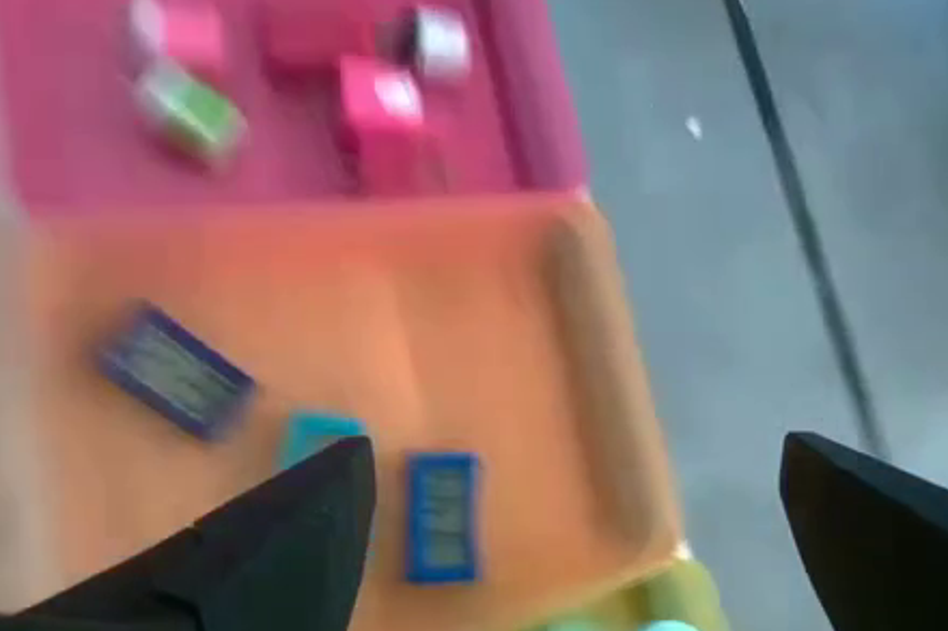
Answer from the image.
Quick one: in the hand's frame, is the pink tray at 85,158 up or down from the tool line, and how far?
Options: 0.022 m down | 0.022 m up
0.022 m up
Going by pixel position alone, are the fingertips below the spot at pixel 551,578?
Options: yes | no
no
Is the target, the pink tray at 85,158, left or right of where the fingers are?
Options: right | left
left
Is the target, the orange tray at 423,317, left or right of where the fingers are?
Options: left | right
left
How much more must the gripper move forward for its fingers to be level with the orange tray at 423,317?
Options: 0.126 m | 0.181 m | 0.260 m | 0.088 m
0.260 m
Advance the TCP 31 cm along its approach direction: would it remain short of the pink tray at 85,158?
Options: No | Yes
No
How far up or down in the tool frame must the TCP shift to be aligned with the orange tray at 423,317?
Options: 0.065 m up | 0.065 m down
0.065 m down
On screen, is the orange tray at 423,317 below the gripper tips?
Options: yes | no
no
